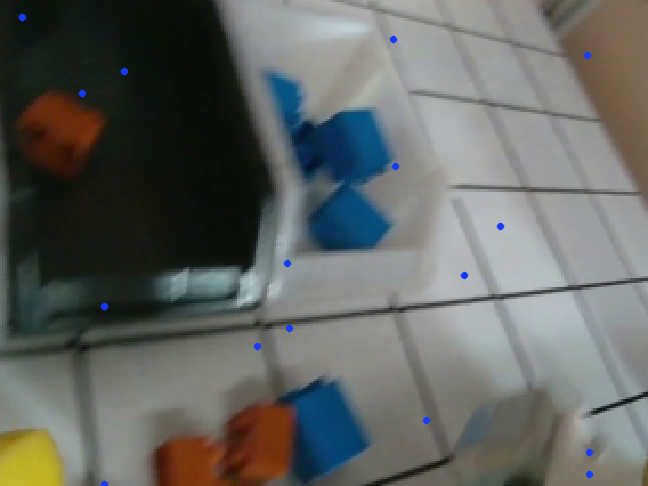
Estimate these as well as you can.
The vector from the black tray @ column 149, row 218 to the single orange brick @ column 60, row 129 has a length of 6.6cm.
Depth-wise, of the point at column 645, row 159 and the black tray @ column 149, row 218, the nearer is the black tray @ column 149, row 218.
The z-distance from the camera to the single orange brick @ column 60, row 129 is 30.0cm.
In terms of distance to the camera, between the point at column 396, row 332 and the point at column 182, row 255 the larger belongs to the point at column 396, row 332.
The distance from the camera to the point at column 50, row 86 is 34.4cm.
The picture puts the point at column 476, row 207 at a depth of 49.4cm.
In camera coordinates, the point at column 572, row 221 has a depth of 55.7cm.
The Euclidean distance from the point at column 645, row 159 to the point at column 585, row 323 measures 32.4cm.
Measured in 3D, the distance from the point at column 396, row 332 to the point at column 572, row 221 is 26.4cm.
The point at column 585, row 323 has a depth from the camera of 49.3cm.
